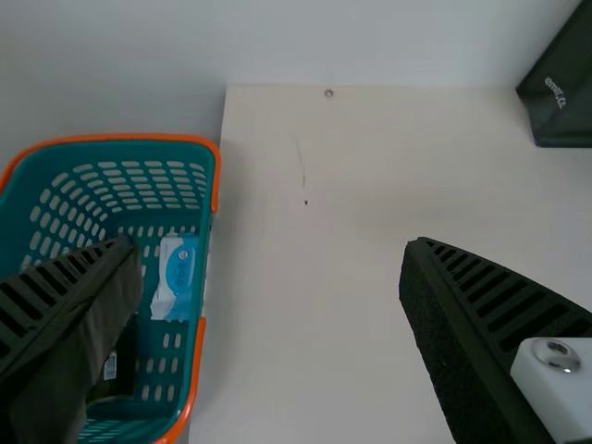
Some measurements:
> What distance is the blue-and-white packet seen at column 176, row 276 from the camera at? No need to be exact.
55 cm
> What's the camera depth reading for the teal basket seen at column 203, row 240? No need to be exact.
41 cm
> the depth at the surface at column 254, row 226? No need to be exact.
49 cm
